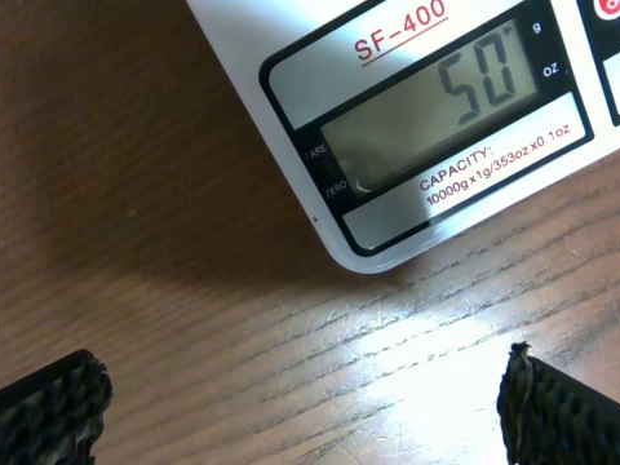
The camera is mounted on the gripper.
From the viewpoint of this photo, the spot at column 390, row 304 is 13 cm away.
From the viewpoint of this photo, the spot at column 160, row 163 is 12 cm away.
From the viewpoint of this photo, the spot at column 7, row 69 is 12 cm away.
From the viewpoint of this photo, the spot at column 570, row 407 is 8 cm away.
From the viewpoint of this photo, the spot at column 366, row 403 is 14 cm away.
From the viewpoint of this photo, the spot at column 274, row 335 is 13 cm away.
